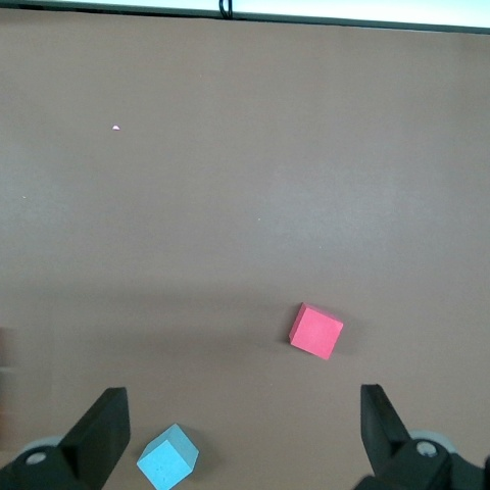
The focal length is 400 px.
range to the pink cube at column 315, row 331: 573 mm
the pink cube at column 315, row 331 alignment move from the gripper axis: Right: 78 mm; down: 110 mm
